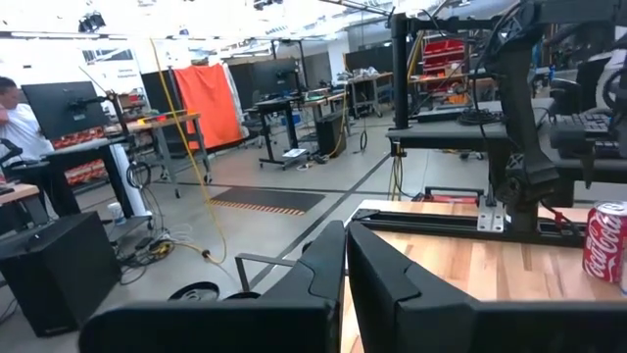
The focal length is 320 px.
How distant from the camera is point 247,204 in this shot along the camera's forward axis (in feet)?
11.679

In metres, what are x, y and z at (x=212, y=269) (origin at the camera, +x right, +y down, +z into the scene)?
(-0.790, 0.679, 2.400)

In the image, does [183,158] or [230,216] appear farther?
[183,158]

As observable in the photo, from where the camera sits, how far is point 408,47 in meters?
1.110

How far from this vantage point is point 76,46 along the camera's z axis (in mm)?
4304

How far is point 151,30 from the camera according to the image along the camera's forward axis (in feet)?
15.904

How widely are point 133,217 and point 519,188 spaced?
3.555 meters

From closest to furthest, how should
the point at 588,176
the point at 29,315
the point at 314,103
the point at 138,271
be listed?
the point at 588,176 → the point at 29,315 → the point at 138,271 → the point at 314,103

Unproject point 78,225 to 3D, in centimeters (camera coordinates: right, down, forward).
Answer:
(-157.7, 30.2, 208.5)

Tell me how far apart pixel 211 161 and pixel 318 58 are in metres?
2.644

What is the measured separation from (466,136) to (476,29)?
0.402 m

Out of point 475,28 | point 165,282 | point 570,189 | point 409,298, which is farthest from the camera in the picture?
point 165,282

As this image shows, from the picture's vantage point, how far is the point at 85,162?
9.248 feet

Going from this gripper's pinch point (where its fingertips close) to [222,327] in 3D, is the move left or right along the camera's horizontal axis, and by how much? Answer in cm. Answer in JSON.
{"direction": "left", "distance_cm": 2.0}

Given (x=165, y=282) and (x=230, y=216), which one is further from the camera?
(x=230, y=216)

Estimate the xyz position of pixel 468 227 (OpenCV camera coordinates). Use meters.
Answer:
(0.338, 0.107, 0.701)

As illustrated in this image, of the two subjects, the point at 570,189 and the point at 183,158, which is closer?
the point at 570,189

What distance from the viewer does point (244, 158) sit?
18.333 feet

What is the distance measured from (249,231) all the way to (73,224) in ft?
4.278

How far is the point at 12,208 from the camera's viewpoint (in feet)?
7.627

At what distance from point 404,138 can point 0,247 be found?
240.4 cm

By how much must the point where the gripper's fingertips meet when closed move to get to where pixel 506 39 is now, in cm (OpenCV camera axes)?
(32.4, -26.5, 44.4)

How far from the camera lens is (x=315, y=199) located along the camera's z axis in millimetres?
3386

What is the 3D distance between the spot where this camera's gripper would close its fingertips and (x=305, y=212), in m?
3.028

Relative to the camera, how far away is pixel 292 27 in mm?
5527

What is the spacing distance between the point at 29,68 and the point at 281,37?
3.559 metres

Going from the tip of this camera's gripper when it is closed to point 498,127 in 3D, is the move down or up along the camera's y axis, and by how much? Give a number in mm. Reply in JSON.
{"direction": "up", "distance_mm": 176}
